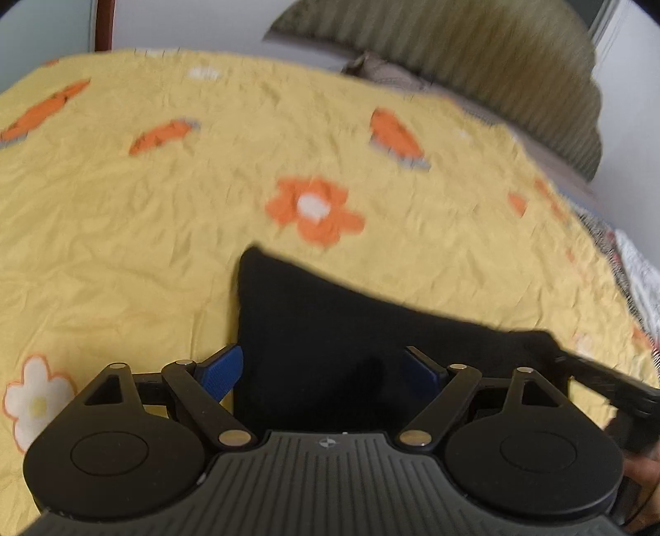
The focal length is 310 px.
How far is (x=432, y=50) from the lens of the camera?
3.144 ft

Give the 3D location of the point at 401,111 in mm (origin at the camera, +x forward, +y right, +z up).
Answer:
(545, 150, 333)

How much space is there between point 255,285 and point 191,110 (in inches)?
11.10

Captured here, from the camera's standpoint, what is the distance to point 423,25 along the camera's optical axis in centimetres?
86.5

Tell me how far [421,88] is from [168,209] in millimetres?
947

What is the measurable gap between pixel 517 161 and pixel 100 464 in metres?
0.957

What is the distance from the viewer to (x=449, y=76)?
105.6 centimetres

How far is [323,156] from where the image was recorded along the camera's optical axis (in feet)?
1.099

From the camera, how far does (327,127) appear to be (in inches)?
15.23

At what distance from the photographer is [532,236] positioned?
416mm

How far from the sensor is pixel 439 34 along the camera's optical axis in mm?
893

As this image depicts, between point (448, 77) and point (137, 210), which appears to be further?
point (448, 77)

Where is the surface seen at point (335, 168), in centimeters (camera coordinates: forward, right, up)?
(32.7, 0.9, 12.0)

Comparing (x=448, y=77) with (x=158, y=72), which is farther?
(x=448, y=77)

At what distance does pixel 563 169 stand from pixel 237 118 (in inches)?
63.18

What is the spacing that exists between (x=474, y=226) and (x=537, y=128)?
4.883 ft

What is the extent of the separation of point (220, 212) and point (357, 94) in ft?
1.443

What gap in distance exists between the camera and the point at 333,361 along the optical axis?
0.559 feet

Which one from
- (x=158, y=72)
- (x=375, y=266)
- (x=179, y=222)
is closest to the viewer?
(x=179, y=222)

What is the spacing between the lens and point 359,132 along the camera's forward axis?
1.339 feet

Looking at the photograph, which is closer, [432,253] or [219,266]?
[219,266]

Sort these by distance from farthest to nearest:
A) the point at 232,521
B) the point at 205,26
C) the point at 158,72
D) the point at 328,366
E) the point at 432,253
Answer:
the point at 205,26
the point at 158,72
the point at 432,253
the point at 328,366
the point at 232,521

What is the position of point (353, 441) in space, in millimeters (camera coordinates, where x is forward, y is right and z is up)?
(62, 6, -37)
